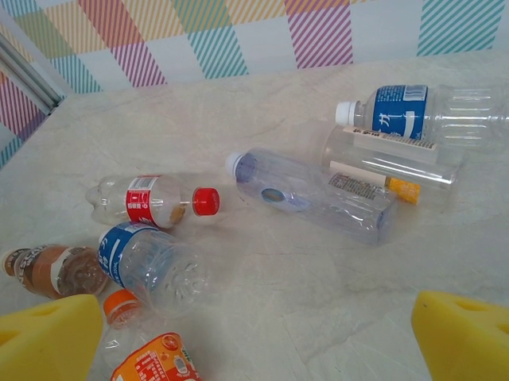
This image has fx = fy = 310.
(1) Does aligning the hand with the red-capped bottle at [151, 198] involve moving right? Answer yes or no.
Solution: No
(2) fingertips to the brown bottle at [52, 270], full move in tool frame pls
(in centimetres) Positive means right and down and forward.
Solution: [-19.7, 13.1, 16.9]
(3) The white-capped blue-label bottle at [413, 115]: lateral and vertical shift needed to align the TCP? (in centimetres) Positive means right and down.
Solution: [15.3, -0.7]
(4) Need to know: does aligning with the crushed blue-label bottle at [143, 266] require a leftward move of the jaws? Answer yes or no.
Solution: Yes
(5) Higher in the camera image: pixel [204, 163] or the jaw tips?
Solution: Pixel [204, 163]
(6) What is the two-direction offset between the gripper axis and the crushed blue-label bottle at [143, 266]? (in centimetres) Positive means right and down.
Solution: [-9.5, 10.5]
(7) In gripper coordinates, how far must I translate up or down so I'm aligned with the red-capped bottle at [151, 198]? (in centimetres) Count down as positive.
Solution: 8.1
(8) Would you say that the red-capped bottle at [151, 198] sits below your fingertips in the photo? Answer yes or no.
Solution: No
